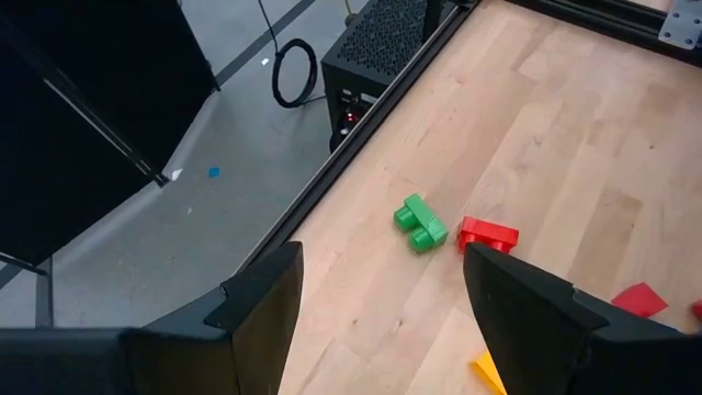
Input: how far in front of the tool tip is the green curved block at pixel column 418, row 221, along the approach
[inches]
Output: 11.5 in
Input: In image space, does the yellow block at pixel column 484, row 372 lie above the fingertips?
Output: no
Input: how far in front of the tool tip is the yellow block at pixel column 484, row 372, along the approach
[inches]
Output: 7.1 in
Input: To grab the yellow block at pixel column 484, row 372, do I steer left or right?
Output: right
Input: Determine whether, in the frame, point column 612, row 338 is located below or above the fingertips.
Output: below
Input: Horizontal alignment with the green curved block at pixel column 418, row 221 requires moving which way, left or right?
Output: right
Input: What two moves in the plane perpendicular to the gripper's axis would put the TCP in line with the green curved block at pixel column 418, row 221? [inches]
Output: right: 2.6 in and down: 4.4 in
